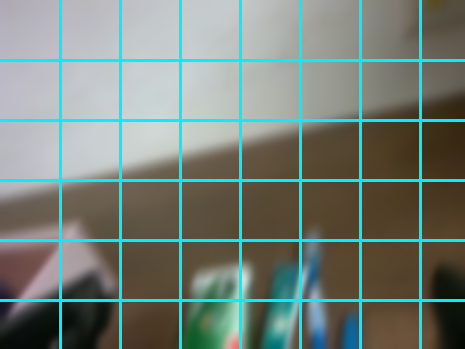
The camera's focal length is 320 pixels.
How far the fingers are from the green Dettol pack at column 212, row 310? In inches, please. Around 7.2 in.
